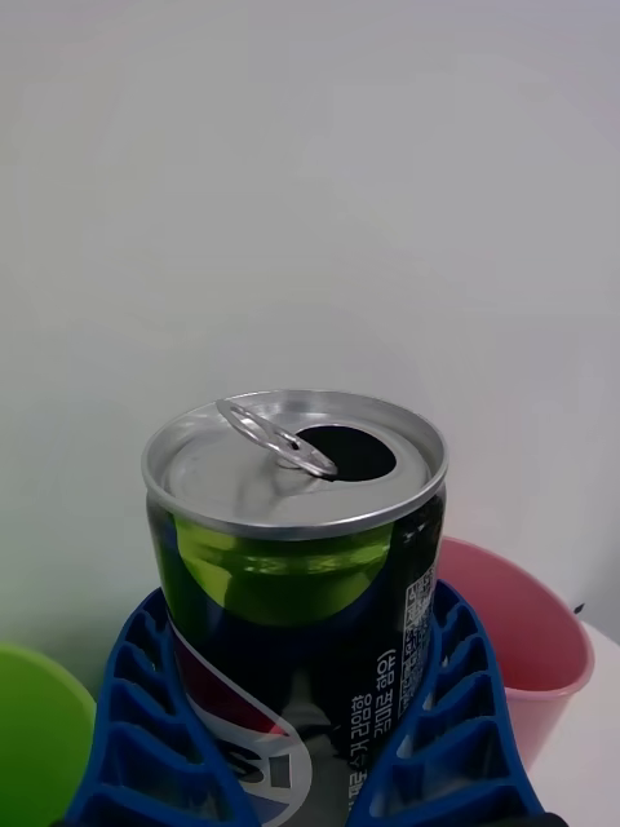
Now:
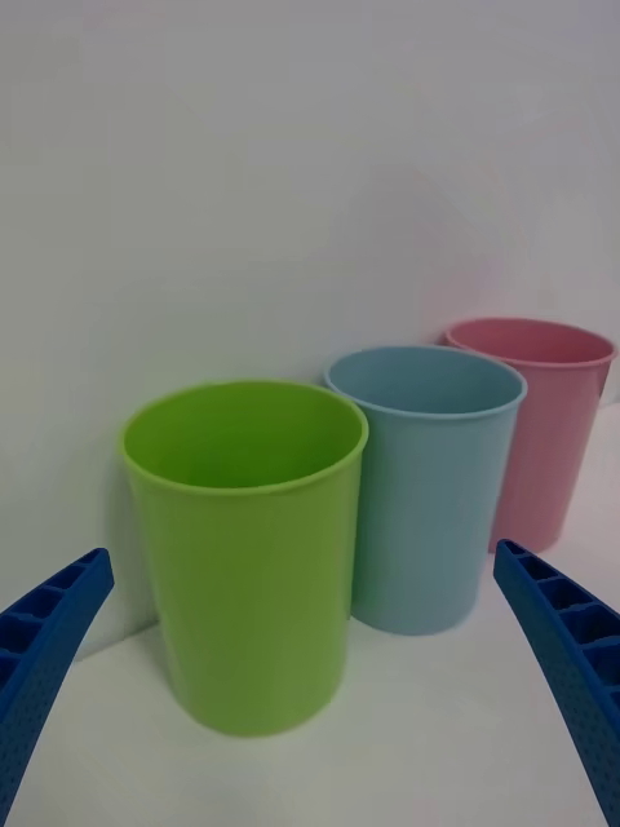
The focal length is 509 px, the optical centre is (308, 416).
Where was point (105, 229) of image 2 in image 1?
out of view
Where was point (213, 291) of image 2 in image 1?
out of view
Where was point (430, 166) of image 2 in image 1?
[379, 337]
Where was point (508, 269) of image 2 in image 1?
[465, 475]
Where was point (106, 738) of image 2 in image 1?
out of view
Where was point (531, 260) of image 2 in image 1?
[497, 466]
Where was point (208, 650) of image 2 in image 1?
out of view
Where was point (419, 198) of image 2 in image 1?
[354, 377]
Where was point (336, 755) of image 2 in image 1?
out of view
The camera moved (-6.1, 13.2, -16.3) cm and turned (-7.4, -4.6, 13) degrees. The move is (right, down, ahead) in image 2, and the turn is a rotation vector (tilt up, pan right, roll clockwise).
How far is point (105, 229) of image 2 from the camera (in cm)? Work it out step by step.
Match in image 1: out of view, so can't triangulate
Depth by eye: about 33.6 cm
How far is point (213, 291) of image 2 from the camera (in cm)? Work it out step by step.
Match in image 1: out of view, so can't triangulate
Depth by eye: about 39.6 cm
